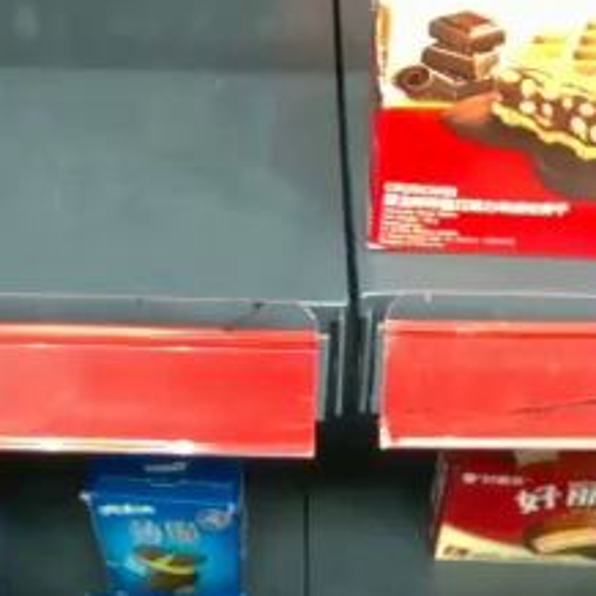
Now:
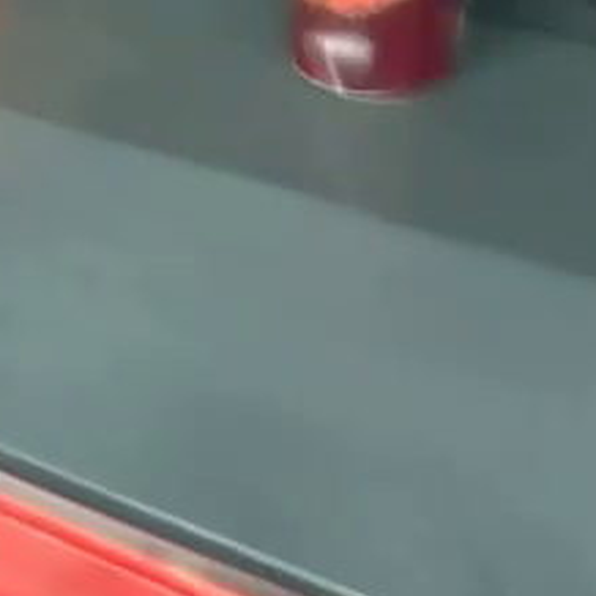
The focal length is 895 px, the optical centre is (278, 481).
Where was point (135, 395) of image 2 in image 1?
out of view
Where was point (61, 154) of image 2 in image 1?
out of view
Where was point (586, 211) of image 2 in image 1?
out of view
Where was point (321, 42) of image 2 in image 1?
out of view
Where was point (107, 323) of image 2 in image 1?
out of view
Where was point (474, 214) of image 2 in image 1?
out of view
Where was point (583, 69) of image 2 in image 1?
out of view
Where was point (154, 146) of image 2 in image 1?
out of view
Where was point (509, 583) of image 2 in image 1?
out of view
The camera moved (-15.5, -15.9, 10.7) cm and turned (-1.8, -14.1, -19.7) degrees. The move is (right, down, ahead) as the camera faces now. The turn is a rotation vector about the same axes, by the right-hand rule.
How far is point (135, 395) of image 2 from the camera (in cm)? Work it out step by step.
Same point in image 1: out of view, so can't triangulate
Estimated depth ≈ 25.0 cm
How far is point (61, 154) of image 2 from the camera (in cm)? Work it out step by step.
Same point in image 1: out of view, so can't triangulate
Estimated depth ≈ 32.3 cm
